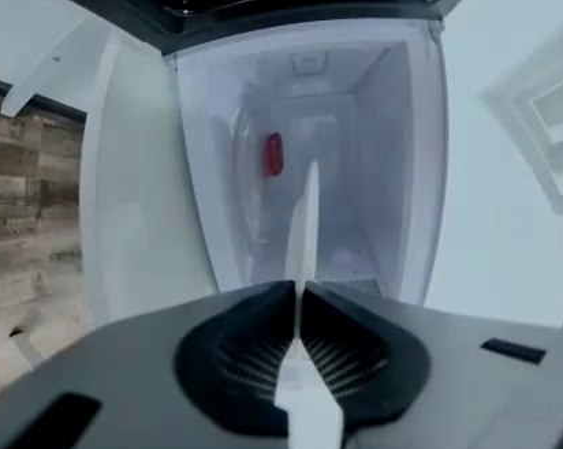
<question>Tell me which of the spot at (211,105) and the spot at (392,272) sits nearer to the lens.
[A] the spot at (211,105)
[B] the spot at (392,272)</question>
<answer>[A]</answer>
<question>From this vantage point, how far off is the spot at (342,135)?
[A] 35.1 cm
[B] 18.7 cm</question>
<answer>[A]</answer>
<question>How far does the camera sit from the spot at (181,138)?
[A] 11.8 cm
[B] 17.3 cm</question>
<answer>[B]</answer>
<question>Would the spot at (232,119) be more than 41 cm from the camera in this shot?
[A] No
[B] Yes</question>
<answer>[A]</answer>
<question>the depth at the spot at (168,64)?
[A] 22.6 cm
[B] 37.6 cm
[C] 62.6 cm
[D] 13.6 cm</question>
<answer>[D]</answer>
<question>How far does the spot at (252,276) lie from the point of view of this shot?
[A] 25.5 cm
[B] 11.6 cm
[C] 2.4 cm
[D] 5.3 cm</question>
<answer>[A]</answer>
